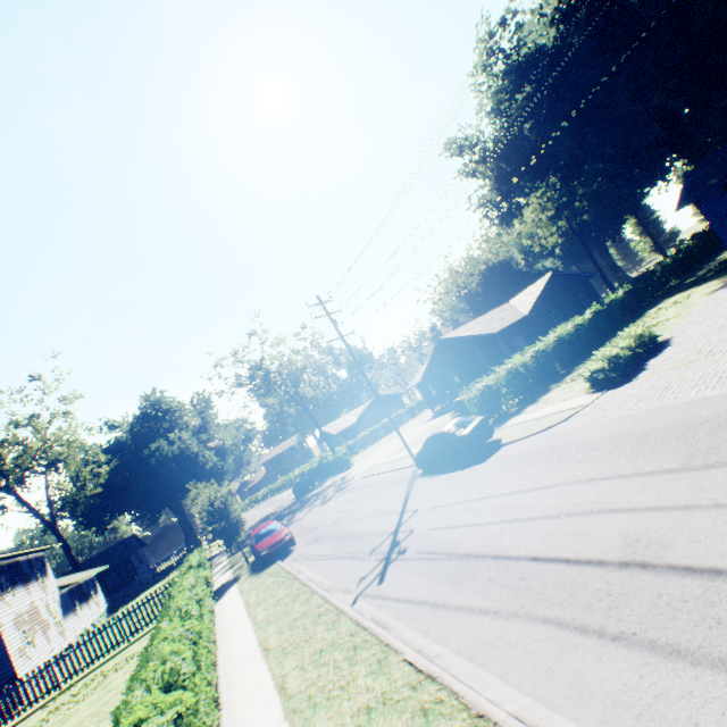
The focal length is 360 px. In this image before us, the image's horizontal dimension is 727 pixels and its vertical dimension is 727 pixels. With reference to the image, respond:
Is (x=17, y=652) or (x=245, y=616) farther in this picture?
(x=17, y=652)

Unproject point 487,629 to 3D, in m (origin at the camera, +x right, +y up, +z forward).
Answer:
(1.96, -4.19, 5.72)

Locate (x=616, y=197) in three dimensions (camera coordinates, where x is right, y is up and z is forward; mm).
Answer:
(45891, 30216, 66000)

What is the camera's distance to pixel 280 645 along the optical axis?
29.5 feet

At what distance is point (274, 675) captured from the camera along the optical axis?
7.81 meters

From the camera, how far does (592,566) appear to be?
573cm

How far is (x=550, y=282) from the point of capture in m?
33.5

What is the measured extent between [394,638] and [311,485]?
39048mm

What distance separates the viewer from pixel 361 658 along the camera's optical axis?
6648 millimetres

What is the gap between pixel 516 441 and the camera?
14461mm

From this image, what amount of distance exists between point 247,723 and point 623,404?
498 inches

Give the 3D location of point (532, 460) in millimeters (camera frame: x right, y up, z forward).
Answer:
(5322, -3064, 11469)

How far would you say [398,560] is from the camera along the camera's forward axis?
398 inches

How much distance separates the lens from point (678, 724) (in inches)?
130

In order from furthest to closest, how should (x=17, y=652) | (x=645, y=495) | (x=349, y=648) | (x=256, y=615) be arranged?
(x=17, y=652)
(x=256, y=615)
(x=349, y=648)
(x=645, y=495)

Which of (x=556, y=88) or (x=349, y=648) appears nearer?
(x=349, y=648)

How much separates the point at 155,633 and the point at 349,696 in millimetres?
6758

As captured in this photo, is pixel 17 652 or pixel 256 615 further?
pixel 17 652

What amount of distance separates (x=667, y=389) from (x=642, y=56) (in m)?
41.0

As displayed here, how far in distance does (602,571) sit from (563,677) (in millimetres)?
1815

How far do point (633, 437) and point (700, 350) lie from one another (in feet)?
20.7

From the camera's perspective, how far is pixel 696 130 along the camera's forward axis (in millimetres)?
39062

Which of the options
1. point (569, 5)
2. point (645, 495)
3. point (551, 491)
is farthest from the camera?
point (569, 5)
